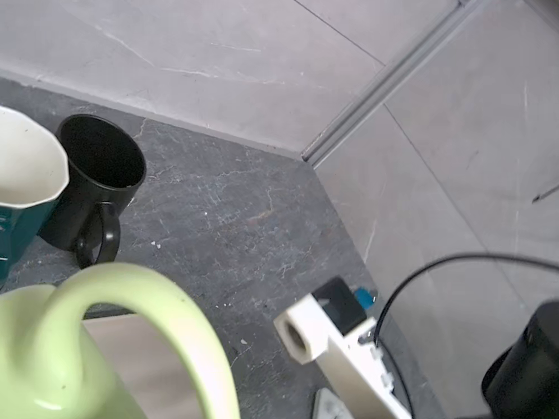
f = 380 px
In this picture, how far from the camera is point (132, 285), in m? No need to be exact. roughly 0.07 m
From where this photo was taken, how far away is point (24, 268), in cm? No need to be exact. roughly 30 cm
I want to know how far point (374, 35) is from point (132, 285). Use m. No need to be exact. roughly 0.74 m
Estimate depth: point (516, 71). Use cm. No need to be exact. roughly 70 cm
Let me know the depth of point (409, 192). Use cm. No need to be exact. roughly 79 cm
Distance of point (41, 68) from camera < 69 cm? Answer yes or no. yes
